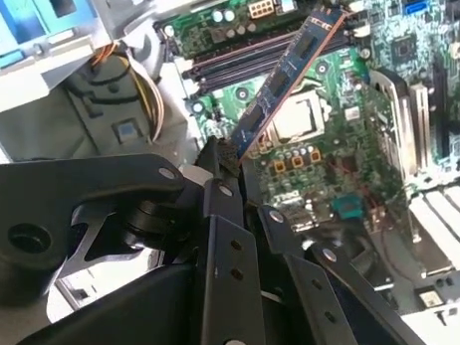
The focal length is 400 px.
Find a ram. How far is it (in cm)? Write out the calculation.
Location: (290, 79)
Edge pixels: (235, 145), (333, 8)
Apparent size = √((333 − 235)² + (145 − 8)²) = 168 px
Physical size ≈ 6.1 cm
Distance from the camera = focal length × physical size ÷ apparent size = 400 × 6.1 ÷ 168 = 14.5 cm
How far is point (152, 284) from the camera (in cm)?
7.7
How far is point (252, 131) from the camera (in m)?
0.154
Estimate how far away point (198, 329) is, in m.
0.066
